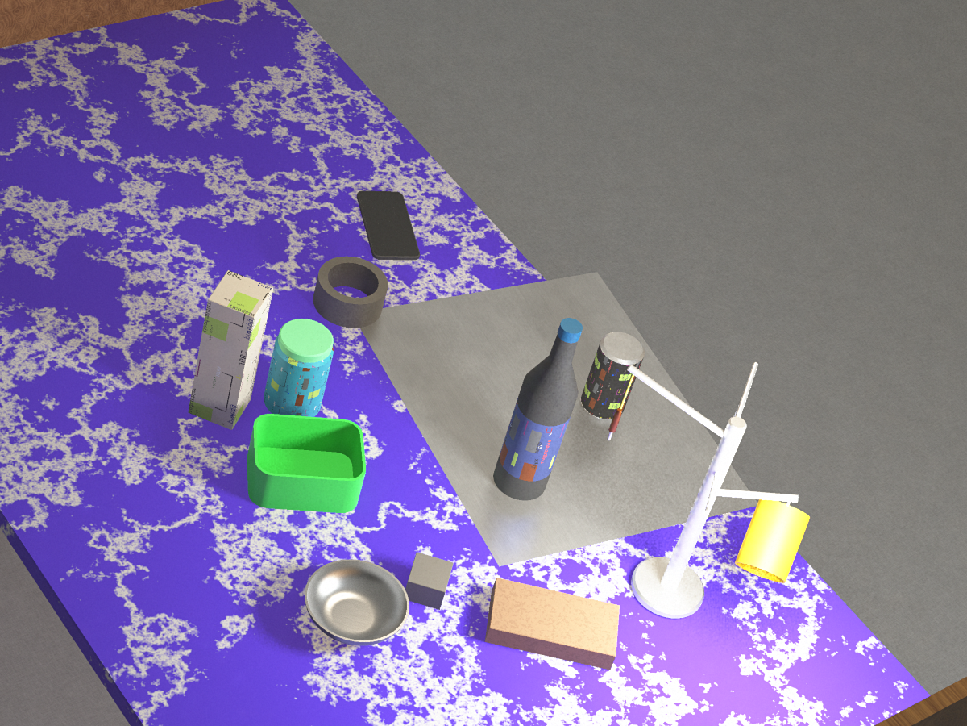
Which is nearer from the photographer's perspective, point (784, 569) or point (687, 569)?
point (784, 569)

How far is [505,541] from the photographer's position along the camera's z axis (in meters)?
2.92

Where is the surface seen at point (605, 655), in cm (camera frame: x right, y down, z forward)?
(15.8, 37.9, 277.8)

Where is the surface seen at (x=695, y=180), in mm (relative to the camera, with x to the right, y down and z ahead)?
(497, -429, 5039)

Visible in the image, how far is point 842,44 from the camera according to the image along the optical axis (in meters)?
5.60

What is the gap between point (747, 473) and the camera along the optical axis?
436.2cm

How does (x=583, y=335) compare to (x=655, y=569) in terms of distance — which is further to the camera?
(x=583, y=335)

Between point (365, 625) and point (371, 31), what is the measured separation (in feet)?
8.81

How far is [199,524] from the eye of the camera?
9.265ft

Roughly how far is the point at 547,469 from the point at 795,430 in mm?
1635

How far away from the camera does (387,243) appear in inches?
130.02

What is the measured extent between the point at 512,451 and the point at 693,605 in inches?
12.69

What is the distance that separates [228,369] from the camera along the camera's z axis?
2.89 metres

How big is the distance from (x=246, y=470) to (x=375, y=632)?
0.31 meters

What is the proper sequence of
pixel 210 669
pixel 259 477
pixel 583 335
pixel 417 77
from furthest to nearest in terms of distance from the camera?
pixel 417 77
pixel 583 335
pixel 259 477
pixel 210 669

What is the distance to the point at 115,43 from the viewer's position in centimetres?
352.7

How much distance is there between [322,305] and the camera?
3.15m

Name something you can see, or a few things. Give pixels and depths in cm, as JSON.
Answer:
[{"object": "box", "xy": [230, 349], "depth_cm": 286.3}, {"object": "jar", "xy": [299, 369], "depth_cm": 291.8}]
